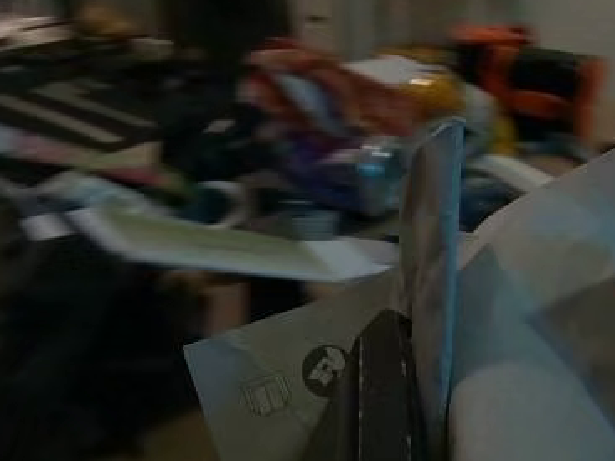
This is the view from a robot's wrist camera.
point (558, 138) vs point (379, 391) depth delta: 53.1 cm
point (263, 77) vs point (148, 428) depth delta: 21.3 cm
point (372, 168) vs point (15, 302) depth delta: 23.3 cm
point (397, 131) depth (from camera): 55.8 cm
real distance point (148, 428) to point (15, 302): 9.8 cm
